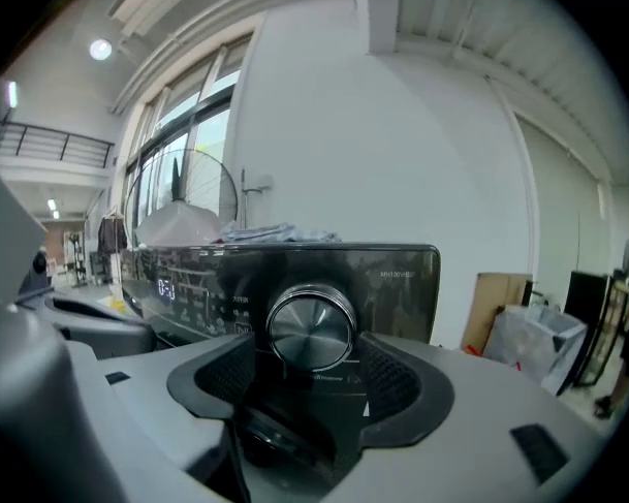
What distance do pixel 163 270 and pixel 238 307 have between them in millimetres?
122

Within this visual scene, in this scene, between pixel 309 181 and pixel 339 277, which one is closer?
pixel 339 277

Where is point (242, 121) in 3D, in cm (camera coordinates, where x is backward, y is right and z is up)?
(-89.1, -51.7, 95.7)

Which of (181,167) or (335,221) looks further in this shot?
(181,167)

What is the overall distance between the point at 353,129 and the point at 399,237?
2.207 ft

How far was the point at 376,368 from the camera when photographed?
72 mm

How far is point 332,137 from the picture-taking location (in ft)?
2.64

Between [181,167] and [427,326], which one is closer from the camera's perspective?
[427,326]

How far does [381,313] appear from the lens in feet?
0.36

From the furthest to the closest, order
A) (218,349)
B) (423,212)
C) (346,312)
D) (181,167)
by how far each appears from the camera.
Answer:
(181,167)
(423,212)
(346,312)
(218,349)

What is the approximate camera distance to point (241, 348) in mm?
71

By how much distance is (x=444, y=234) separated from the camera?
29.14 inches

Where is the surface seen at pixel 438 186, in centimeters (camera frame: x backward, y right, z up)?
(-72.3, 69.9, 36.8)

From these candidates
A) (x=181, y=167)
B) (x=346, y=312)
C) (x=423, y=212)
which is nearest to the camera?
(x=346, y=312)

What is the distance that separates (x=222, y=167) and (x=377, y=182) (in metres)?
0.90

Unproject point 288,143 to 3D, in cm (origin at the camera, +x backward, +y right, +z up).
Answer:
(-85.1, -15.4, 67.1)

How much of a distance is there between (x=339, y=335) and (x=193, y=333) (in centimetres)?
15.8

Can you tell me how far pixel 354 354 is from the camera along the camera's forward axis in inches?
4.89

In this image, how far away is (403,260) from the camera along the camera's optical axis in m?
0.11

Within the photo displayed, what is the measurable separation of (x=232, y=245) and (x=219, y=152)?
67.59 inches

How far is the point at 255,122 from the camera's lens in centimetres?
87.4

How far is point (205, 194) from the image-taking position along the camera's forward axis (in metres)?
0.90

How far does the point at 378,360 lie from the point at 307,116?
118.0 cm
